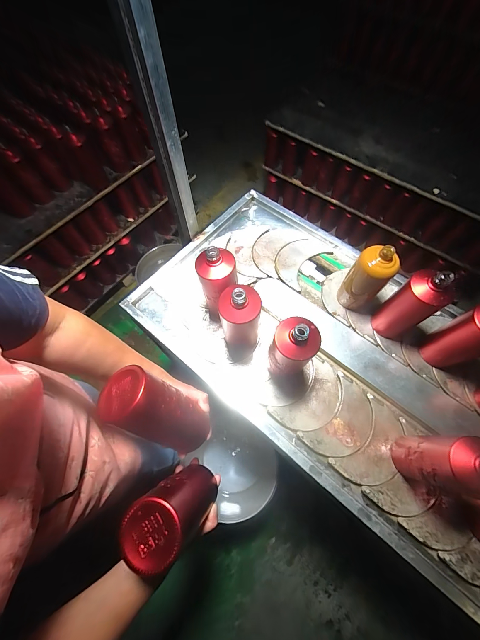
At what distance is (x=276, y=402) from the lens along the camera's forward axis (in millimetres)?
577

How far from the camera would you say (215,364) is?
62.3 cm

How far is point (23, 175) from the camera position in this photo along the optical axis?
897mm

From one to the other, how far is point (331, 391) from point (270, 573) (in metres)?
0.874

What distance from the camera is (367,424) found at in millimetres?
563

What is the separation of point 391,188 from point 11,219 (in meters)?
1.482

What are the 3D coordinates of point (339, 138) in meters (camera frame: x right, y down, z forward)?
(0.497, -0.908, 1.319)

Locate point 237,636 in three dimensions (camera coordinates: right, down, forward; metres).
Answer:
(-0.008, 1.109, 0.921)

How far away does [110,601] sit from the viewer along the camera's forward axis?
32.7 centimetres

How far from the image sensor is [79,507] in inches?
17.20

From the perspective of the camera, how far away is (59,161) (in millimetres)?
1014

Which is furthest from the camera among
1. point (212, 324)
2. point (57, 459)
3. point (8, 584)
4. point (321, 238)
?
point (321, 238)

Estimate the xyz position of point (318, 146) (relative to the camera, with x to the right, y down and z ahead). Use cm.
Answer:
(33.7, -75.0, 113.6)

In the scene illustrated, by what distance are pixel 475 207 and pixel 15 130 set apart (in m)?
1.732

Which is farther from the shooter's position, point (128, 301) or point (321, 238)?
point (321, 238)

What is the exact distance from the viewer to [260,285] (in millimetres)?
706

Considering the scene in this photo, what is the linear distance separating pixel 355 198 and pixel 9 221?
142.8cm

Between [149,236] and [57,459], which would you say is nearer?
[57,459]

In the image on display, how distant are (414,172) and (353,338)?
99.1 cm

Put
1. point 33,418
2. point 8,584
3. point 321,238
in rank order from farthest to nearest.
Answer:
point 321,238, point 33,418, point 8,584

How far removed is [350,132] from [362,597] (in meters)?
1.925

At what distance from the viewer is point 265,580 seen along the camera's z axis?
0.965 m
